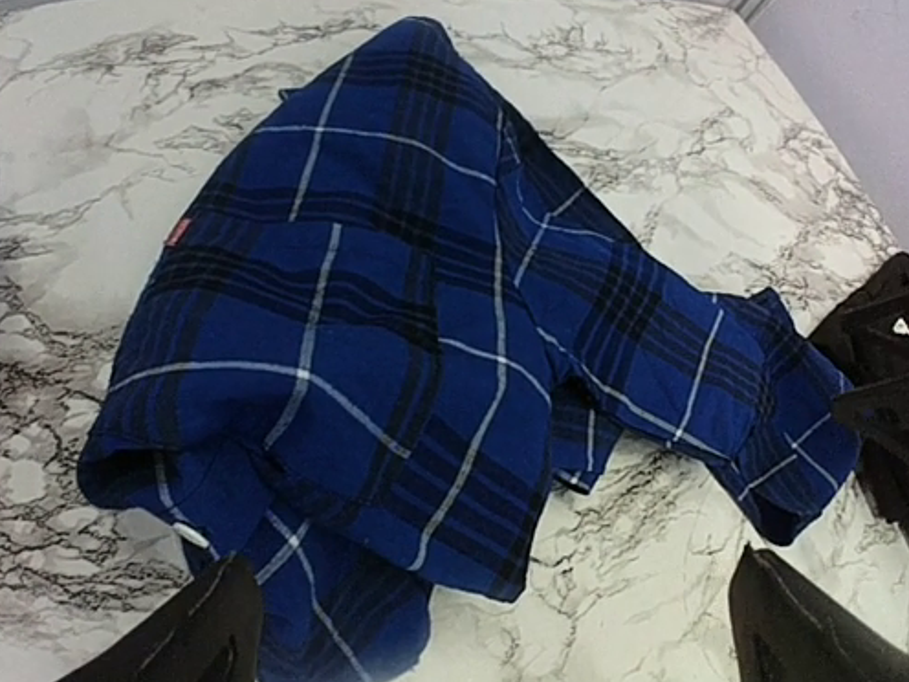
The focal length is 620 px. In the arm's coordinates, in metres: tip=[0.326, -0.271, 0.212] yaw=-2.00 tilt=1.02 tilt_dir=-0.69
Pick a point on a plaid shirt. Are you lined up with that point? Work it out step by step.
Plaid shirt: pixel (394, 327)
Spot straight below the gripper: (350, 598)
Gap right in the picture ≈ 0.004 m
Gap up in the picture ≈ 0.099 m
Picture right, in the arm's axes = (cos(yaw), sin(yaw)) = (cos(-2.00), sin(-2.00)) = (-0.416, -0.909)
Picture up, in the arm's axes = (-sin(yaw), cos(yaw)) = (0.909, -0.416)
Move = gap right × picture right + gap up × picture up = 0.004 × (-0.416, -0.909) + 0.099 × (0.909, -0.416) = (0.088, -0.045) m
Target = tip + move = (0.326, -0.271) + (0.088, -0.045) = (0.414, -0.316) m
Length of the move = √(0.088² + (-0.045)²) = 0.099 m
Lined up (within 0.02 m)? 0.099 ≥ 0.02, so no
